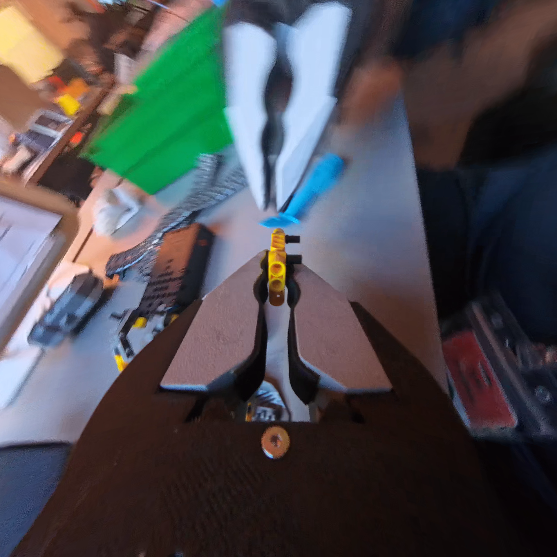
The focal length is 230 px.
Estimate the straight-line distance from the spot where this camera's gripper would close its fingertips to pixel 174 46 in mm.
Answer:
487

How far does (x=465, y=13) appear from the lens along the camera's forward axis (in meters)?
0.18

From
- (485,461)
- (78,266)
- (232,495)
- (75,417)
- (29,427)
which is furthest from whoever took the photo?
(78,266)

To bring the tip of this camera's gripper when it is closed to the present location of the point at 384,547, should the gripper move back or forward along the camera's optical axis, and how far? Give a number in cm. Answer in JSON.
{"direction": "back", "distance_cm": 11.5}

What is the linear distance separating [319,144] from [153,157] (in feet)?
1.07

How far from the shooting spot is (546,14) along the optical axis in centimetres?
103.1

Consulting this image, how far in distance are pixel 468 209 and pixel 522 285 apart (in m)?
0.11

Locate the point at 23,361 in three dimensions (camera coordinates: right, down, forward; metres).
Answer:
(-0.377, 0.122, 0.346)

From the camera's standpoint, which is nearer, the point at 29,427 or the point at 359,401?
the point at 359,401

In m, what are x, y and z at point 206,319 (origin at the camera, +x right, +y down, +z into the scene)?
(-0.027, 0.015, 0.086)

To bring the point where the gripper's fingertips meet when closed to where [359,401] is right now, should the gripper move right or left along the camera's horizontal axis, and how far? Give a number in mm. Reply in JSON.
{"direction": "right", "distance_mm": 21}

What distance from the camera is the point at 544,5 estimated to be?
1058 millimetres

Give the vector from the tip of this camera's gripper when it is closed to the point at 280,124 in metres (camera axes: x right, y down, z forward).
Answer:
(0.002, -0.088, 0.003)

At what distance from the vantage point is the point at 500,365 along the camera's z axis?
5.37 inches

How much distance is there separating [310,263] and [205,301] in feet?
0.37

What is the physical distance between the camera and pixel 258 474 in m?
0.04

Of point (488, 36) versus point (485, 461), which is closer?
point (485, 461)

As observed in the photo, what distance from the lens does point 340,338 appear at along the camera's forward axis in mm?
79

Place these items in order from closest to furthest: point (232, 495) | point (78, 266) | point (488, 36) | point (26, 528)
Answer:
point (232, 495) < point (26, 528) < point (78, 266) < point (488, 36)

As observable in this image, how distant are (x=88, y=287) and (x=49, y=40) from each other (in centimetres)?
753.8

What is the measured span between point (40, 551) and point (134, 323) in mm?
208

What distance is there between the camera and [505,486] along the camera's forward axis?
136mm

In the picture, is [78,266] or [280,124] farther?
[78,266]

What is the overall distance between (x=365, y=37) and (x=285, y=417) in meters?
0.21

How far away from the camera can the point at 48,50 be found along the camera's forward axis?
4554 millimetres

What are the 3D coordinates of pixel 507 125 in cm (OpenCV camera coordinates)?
(44.2, -29.4, 45.0)

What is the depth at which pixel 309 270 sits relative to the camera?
11.4 cm
